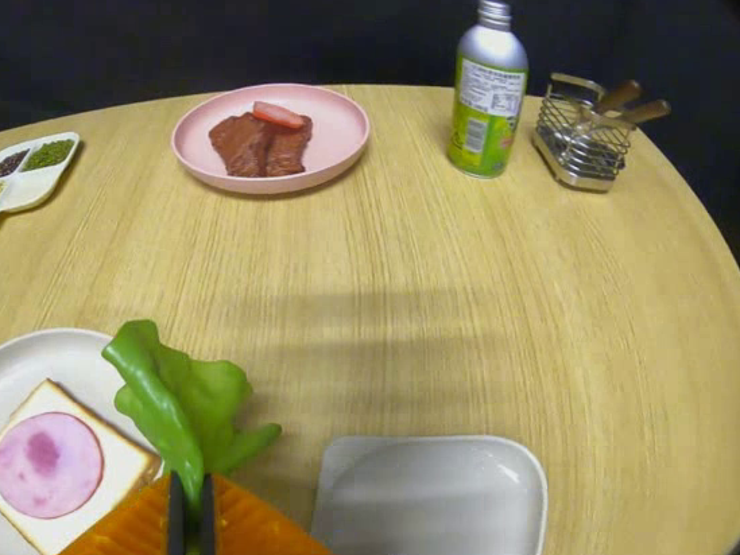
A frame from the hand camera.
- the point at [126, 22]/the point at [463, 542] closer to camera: the point at [463, 542]
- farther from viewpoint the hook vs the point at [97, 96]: no hook visible
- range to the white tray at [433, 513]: 211 millimeters
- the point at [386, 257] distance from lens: 342 millimeters
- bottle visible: true
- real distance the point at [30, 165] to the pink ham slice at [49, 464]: 435 millimeters
